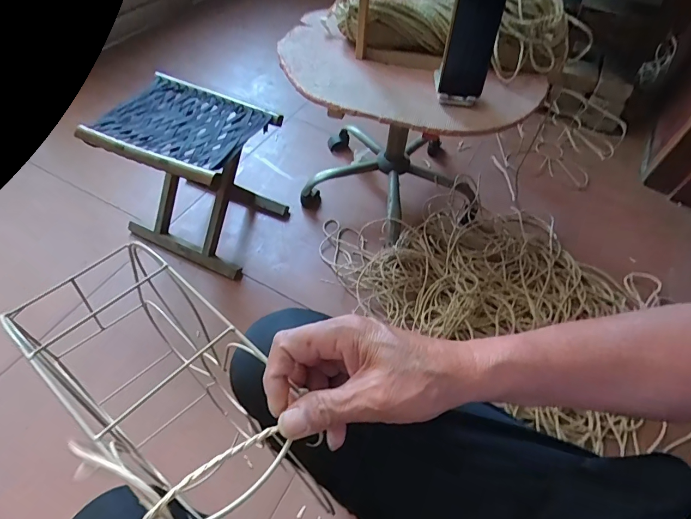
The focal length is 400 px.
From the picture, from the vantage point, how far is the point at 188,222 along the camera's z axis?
103.2cm

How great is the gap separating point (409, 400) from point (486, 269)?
75.5cm

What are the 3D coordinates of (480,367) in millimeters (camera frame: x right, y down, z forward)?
(93, 74, 278)

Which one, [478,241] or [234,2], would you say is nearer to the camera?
[478,241]

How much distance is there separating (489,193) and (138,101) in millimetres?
1018

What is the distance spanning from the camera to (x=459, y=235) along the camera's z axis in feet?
3.30

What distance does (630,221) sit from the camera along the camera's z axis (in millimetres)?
1239

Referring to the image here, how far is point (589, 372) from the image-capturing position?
0.29 meters

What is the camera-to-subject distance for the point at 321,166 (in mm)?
1261

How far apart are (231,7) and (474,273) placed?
1.27m

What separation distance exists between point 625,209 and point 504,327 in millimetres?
679

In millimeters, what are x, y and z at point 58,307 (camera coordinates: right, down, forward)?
(-587, 99, 826)

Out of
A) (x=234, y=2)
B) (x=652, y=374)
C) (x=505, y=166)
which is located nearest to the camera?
(x=652, y=374)

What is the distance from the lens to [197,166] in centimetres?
72.6

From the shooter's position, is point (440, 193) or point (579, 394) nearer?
point (579, 394)

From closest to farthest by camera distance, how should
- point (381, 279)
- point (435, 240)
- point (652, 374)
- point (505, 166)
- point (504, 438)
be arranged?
point (652, 374)
point (504, 438)
point (381, 279)
point (435, 240)
point (505, 166)

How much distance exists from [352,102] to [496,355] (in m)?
0.54

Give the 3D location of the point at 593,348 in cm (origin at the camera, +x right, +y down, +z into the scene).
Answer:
(18.5, 6.6, 30.2)

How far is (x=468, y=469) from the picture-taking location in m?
0.32

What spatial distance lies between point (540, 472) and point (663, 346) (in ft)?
0.45

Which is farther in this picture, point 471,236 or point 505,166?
point 505,166

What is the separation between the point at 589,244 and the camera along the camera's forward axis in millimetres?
1266

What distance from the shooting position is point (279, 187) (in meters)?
1.14
